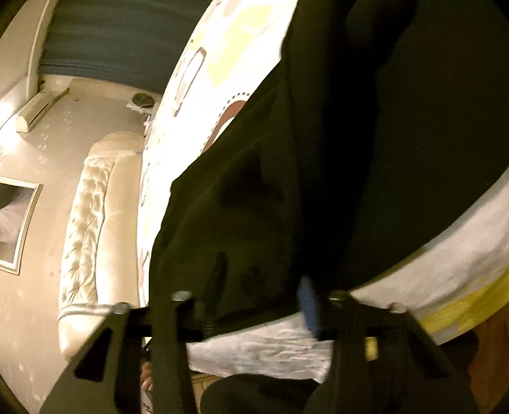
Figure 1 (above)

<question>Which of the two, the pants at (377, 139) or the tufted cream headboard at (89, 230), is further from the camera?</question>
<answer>the tufted cream headboard</answer>
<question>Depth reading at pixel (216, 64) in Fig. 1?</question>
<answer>35.1 cm</answer>
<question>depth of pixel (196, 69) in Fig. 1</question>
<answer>50.1 cm</answer>
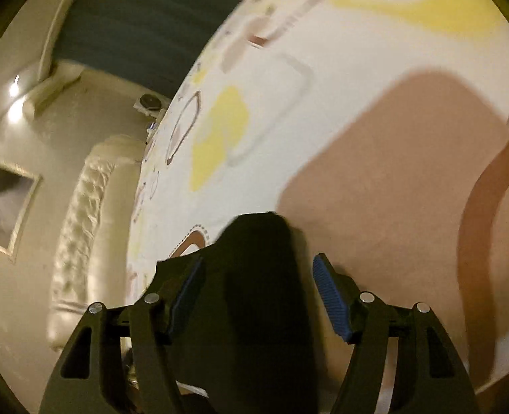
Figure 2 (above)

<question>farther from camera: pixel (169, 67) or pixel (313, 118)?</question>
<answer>pixel (169, 67)</answer>
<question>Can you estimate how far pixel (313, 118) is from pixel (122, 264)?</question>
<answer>134.5 cm</answer>
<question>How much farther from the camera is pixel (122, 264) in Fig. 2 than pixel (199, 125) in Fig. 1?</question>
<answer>71.6 cm</answer>
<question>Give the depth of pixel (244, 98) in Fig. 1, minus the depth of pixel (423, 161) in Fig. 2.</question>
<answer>13.8 cm</answer>
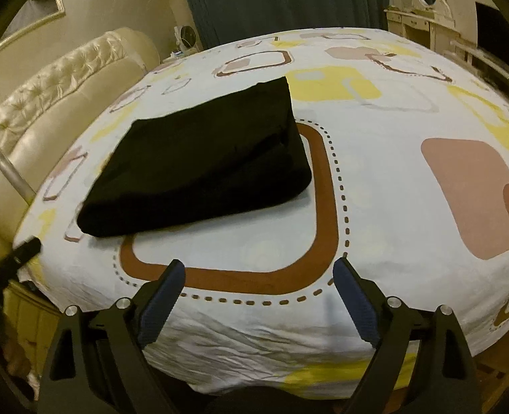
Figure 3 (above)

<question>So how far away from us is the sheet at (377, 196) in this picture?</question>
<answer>17.0 cm</answer>
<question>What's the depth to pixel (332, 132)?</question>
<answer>23.9 cm</answer>
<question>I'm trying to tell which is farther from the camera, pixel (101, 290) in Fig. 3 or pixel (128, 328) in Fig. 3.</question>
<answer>pixel (101, 290) in Fig. 3</answer>
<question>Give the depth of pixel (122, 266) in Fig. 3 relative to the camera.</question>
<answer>19.7 cm</answer>
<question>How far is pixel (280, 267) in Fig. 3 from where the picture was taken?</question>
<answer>15.8 cm</answer>
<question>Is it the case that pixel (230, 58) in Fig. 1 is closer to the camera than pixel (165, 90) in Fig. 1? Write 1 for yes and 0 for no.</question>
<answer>1</answer>
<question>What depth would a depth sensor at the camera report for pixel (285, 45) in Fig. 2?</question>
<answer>24.2 cm</answer>
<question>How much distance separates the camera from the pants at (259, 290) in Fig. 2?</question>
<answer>14.3 cm</answer>
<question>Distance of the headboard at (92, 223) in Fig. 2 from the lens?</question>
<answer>111.9 cm</answer>
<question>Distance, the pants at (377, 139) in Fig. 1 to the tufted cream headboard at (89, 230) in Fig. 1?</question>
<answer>149.2 cm</answer>
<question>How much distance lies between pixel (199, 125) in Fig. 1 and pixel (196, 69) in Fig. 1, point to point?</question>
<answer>30.7 cm</answer>
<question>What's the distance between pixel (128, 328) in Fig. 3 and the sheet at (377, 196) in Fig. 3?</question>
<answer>20.7 cm</answer>
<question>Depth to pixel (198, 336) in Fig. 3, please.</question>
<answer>14.4 cm</answer>
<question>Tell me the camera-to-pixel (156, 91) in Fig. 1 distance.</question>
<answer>242.2 cm</answer>
